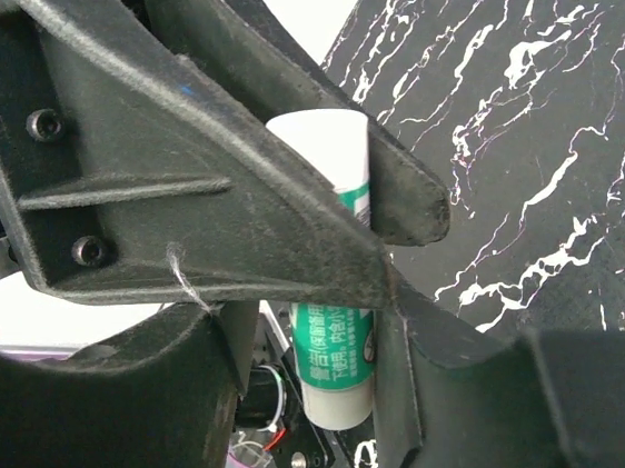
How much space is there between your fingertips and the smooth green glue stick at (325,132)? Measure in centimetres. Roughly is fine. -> It's 7 cm.
